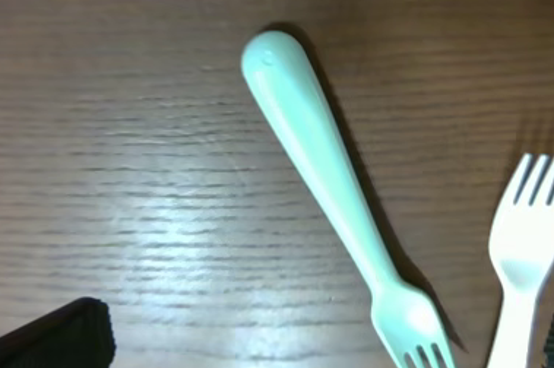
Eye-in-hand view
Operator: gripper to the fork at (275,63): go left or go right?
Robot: Left.
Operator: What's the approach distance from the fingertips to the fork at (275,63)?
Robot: 3.5 in.
